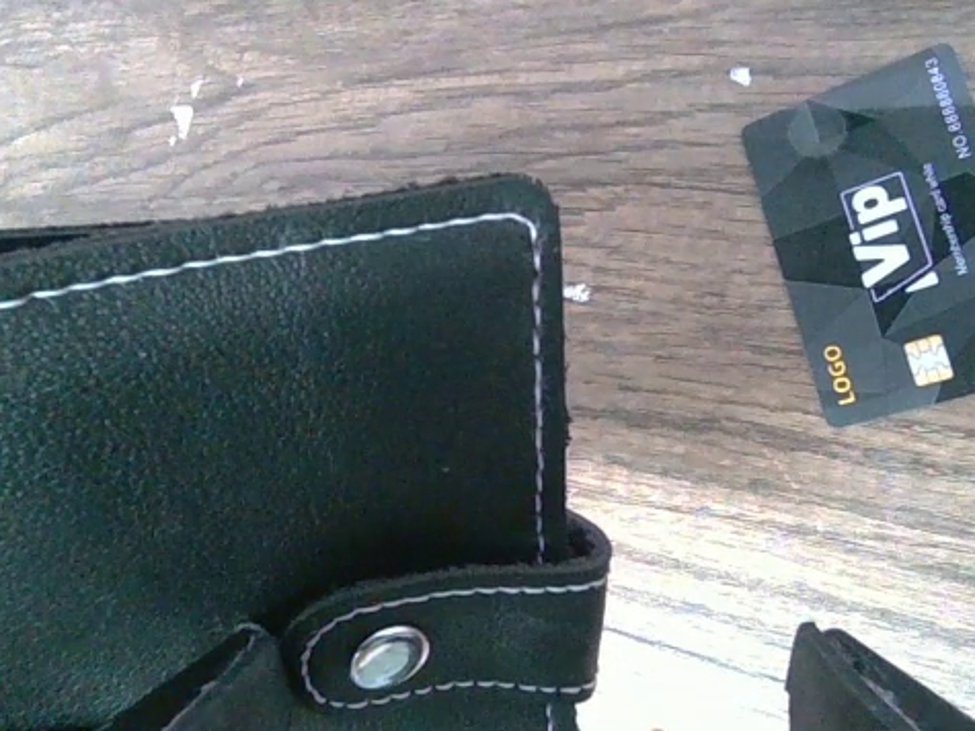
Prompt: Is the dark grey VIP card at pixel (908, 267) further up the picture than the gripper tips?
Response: Yes.

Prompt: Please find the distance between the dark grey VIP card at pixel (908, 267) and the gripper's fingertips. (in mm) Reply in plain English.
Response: The Euclidean distance from the gripper fingertips to the dark grey VIP card at pixel (908, 267) is 150 millimetres.

